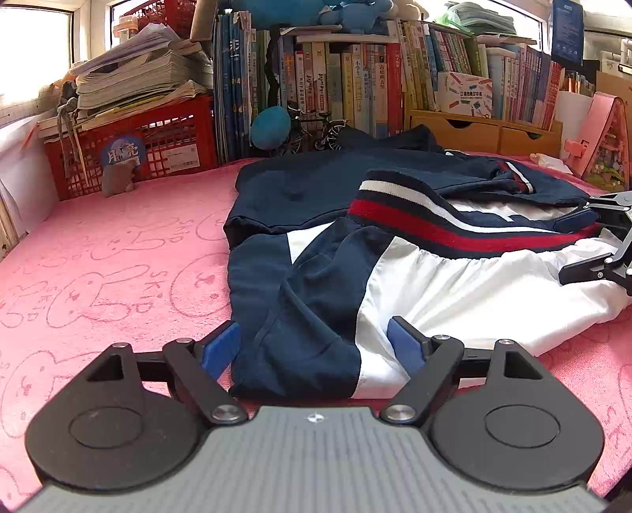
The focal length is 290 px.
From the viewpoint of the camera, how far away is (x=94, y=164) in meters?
0.428

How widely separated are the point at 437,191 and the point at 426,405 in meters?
0.255

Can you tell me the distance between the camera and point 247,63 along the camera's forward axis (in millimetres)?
417

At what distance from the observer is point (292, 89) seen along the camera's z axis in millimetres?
483

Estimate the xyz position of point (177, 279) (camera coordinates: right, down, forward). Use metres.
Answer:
(-0.108, 0.019, 0.214)

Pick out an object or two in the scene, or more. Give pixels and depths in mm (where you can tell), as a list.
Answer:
- pink bunny-print cloth [118, 244]: 269 mm
- model bicycle [316, 134]: 523 mm
- pink triangular case [608, 141]
- red crate [153, 141]: 438 mm
- blue plush ball [270, 127]: 456 mm

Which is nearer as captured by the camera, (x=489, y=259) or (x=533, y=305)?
(x=533, y=305)

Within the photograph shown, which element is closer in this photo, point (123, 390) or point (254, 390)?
point (123, 390)

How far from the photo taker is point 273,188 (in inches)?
11.88

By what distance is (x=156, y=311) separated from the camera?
182 mm

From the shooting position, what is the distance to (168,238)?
0.893 feet

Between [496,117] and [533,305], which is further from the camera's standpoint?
[496,117]

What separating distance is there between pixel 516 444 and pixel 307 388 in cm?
9.5

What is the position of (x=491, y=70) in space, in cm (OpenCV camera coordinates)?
(41.4, -43.3, 49.8)

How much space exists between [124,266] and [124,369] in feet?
0.661

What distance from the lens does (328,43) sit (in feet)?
1.477

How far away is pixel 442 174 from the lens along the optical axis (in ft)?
1.002

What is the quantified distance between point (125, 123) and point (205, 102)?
0.515 feet
